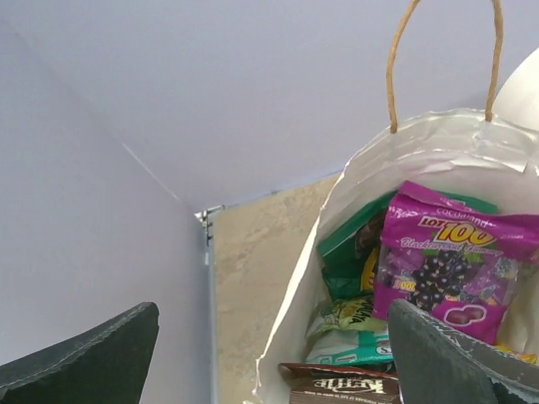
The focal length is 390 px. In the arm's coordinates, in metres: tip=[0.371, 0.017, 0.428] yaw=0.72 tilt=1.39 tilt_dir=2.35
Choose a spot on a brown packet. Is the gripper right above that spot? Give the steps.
Brown packet: pixel (344, 394)
Where the gripper would land: (355, 389)
Error right in the image ~ -0.008 m
Error up in the image ~ -0.003 m
Image right, in the arm's axes = (cos(yaw), sin(yaw)) = (cos(0.72), sin(0.72)) = (0.752, 0.659)
Image up, in the arm's axes = (-sin(yaw), cos(yaw)) = (-0.659, 0.752)
Move = error right * image right + error up * image up = -0.008 * (0.752, 0.659) + (-0.003) * (-0.659, 0.752) = (-0.004, -0.008) m
New position = tip + move = (0.371, 0.017) + (-0.004, -0.008) = (0.367, 0.009) m
Distance to move = sqrt((-0.004)**2 + (-0.008)**2) = 0.009 m
Lined up (within 0.02 m)? 0.009 < 0.02, so yes
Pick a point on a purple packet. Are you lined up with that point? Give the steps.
Purple packet: pixel (453, 259)
Where the gripper would land: (355, 389)
Error right in the image ~ 0.095 m
Error up in the image ~ 0.123 m
Image right, in the arm's axes = (cos(yaw), sin(yaw)) = (cos(0.72), sin(0.72)) = (0.752, 0.659)
Image up, in the arm's axes = (-sin(yaw), cos(yaw)) = (-0.659, 0.752)
Move = error right * image right + error up * image up = 0.095 * (0.752, 0.659) + 0.123 * (-0.659, 0.752) = (-0.010, 0.155) m
New position = tip + move = (0.371, 0.017) + (-0.010, 0.155) = (0.361, 0.172) m
Distance to move = sqrt((-0.010)**2 + 0.155**2) = 0.155 m
Lined up (within 0.02 m)? 0.155 >= 0.02, so no
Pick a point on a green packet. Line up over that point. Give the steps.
Green packet: pixel (349, 251)
Where the gripper would land: (355, 389)
Error right in the image ~ -0.008 m
Error up in the image ~ 0.167 m
Image right, in the arm's axes = (cos(yaw), sin(yaw)) = (cos(0.72), sin(0.72)) = (0.752, 0.659)
Image up, in the arm's axes = (-sin(yaw), cos(yaw)) = (-0.659, 0.752)
Move = error right * image right + error up * image up = -0.008 * (0.752, 0.659) + 0.167 * (-0.659, 0.752) = (-0.116, 0.120) m
New position = tip + move = (0.371, 0.017) + (-0.116, 0.120) = (0.255, 0.137) m
Distance to move = sqrt((-0.116)**2 + 0.120**2) = 0.167 m
Lined up before moving (within 0.02 m)? 0.167 >= 0.02, so no
